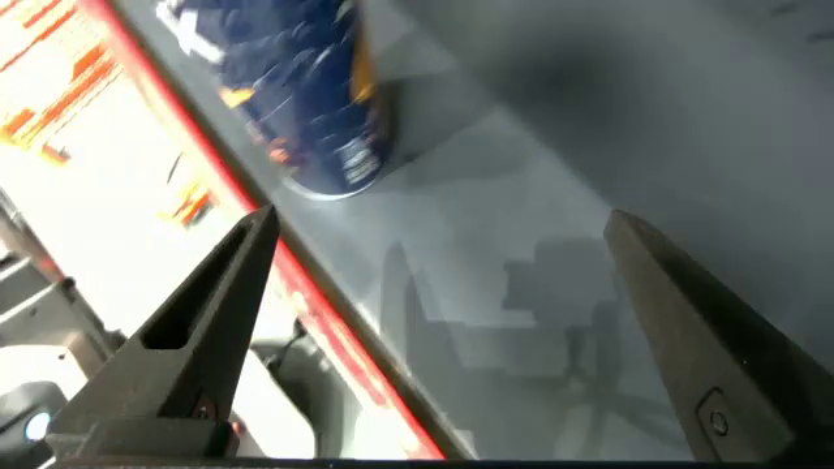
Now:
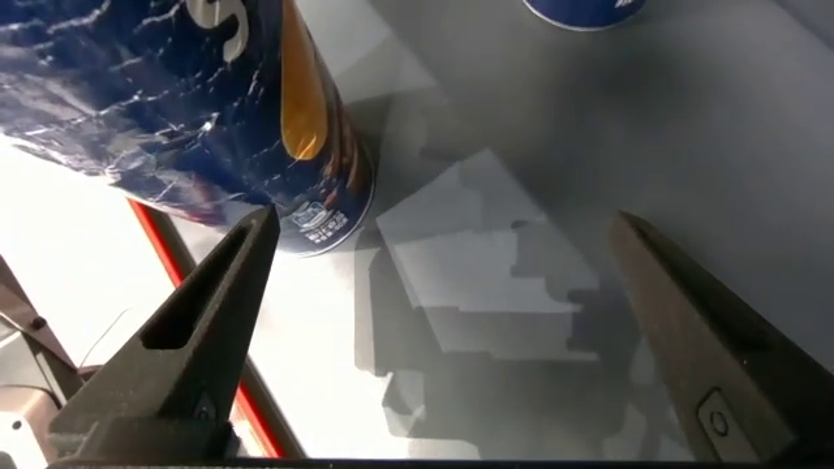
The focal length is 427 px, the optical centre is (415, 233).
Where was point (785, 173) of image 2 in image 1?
[680, 92]
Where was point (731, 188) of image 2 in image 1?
[643, 104]
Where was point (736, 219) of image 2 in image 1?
[648, 126]
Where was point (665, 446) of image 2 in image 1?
[607, 288]
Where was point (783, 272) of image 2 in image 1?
[685, 161]
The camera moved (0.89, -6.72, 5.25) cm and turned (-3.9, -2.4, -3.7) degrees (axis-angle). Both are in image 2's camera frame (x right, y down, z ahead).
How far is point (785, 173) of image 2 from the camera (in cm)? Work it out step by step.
Same point in image 1: (680, 92)
Lens distortion: small
Without the rotation = (680, 92) rotated by (3.9, 2.4, 3.7) degrees = (722, 74)
Disparity in y = 74 - 173 = -99 px
Pixels from centre = 74 - 233 = -159 px
Depth = (focal length × move down - pixels from centre × move ahead) / disparity = (427 × (-6.72) - (-159) × 5.25) / (-99) = (-2869.44 - (-834.75)) / (-99) = -2034.69 / (-99) = 20.6 cm
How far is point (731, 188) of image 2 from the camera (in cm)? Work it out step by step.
Same point in image 1: (643, 104)
Lens distortion: small
Without the rotation = (643, 104) rotated by (3.9, 2.4, 3.7) degrees = (681, 84)
Disparity in y = 84 - 188 = -104 px
Pixels from centre = 84 - 233 = -149 px
Depth = (focal length × move down - pixels from centre × move ahead) / disparity = (427 × (-6.72) - (-149) × 5.25) / (-104) = (-2869.44 - (-782.25)) / (-104) = -2087.19 / (-104) = 20.1 cm
